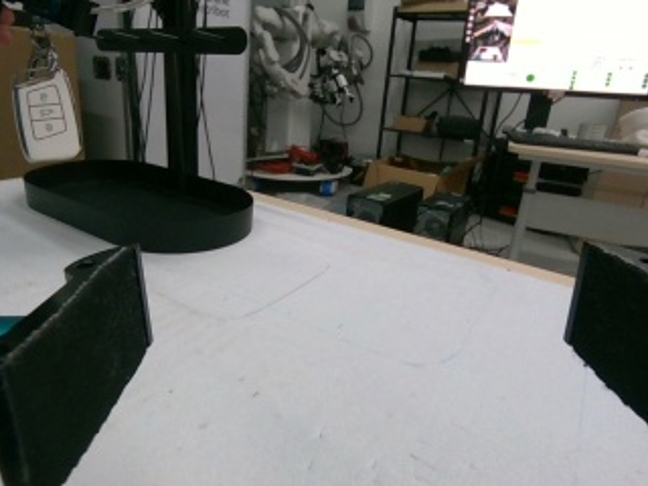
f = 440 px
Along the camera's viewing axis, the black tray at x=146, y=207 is 20.5 inches out.
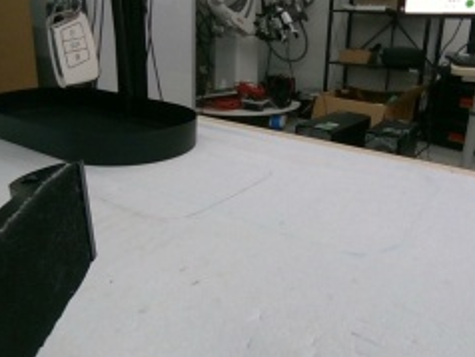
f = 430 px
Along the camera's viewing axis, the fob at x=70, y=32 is 14.9 inches out.
